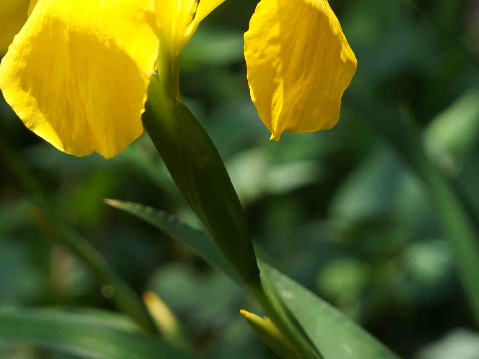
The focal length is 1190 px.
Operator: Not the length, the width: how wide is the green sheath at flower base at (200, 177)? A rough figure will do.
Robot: 11 millimeters.
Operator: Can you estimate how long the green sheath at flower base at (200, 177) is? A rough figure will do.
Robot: 52 millimeters.
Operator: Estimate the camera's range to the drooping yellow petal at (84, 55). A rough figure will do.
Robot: 268 millimeters.
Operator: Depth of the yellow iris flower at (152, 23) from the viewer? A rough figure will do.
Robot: 276 millimeters.
